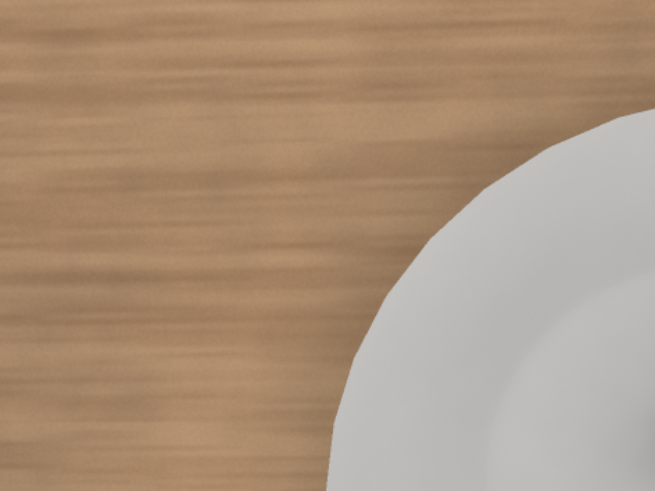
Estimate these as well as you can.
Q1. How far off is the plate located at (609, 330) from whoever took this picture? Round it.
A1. Approximately 23 cm

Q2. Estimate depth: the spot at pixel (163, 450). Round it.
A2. Approximately 24 cm

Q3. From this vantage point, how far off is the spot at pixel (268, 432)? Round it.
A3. Approximately 24 cm

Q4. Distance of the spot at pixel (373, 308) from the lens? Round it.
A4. Approximately 23 cm

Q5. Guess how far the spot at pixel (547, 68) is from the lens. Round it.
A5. Approximately 22 cm

